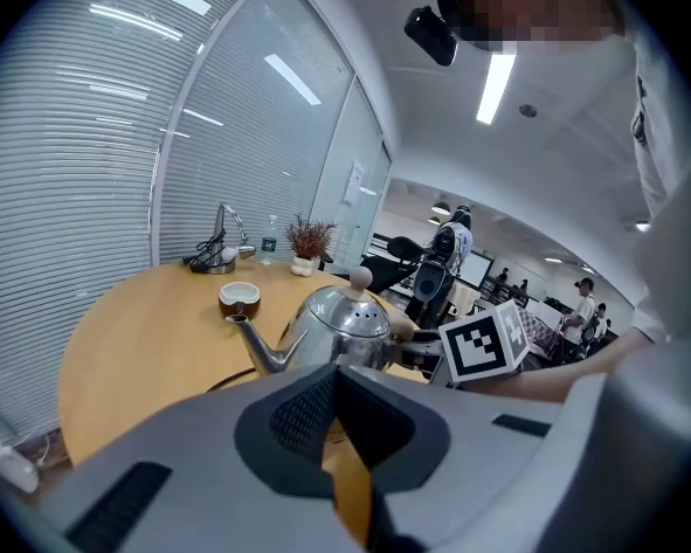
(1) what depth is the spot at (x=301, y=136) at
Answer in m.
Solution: Approx. 0.938 metres.
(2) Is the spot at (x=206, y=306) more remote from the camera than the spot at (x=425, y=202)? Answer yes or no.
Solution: No.
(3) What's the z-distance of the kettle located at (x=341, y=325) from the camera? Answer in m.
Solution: Approx. 0.152 metres.
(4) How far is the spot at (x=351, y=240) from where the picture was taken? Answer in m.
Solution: Approx. 2.475 metres.
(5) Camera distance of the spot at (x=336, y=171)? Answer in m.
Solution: Approx. 1.459 metres.
